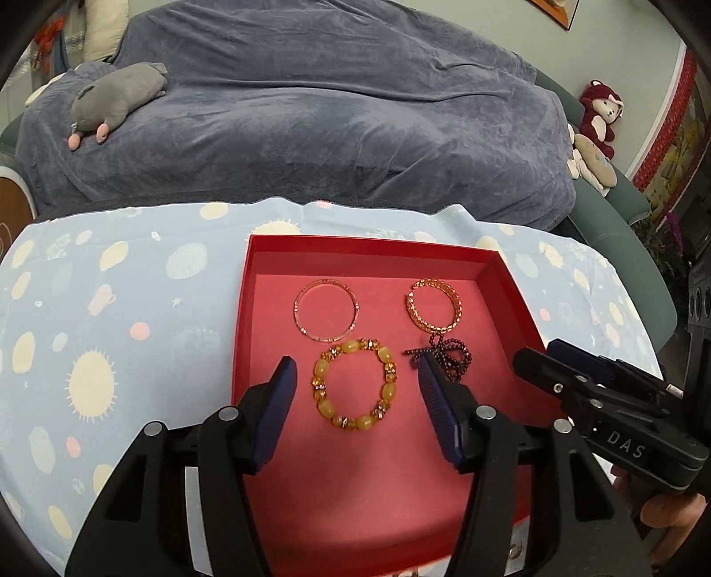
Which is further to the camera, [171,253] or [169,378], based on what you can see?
[171,253]

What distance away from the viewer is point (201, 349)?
18.5cm

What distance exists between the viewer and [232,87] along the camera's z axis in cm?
73.7

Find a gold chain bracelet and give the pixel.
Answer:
[433,305]

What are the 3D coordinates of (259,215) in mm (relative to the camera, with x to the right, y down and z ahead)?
(-108, -81, 285)

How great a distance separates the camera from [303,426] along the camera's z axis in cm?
17.0

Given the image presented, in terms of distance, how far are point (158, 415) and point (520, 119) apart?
4.626 ft

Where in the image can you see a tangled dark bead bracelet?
[449,355]

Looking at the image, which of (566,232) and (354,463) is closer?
(354,463)

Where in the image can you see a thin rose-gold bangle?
[325, 311]

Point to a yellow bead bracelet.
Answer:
(356, 389)

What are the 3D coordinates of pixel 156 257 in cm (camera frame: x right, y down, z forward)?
(-20.5, -3.2, 22.4)

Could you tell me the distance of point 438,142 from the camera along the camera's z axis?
2.353ft

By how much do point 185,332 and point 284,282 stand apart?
0.320ft

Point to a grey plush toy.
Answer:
[116, 93]

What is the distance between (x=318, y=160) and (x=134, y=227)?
0.518 m

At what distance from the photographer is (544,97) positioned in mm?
849

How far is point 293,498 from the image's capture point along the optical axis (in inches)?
5.40

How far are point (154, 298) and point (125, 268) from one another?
62 mm

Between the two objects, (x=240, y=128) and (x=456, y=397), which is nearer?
(x=456, y=397)

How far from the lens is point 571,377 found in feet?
0.345

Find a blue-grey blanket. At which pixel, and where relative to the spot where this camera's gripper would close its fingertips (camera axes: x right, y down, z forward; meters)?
(333, 111), offset (-0.064, -0.539, 0.531)

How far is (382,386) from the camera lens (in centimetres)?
20.1
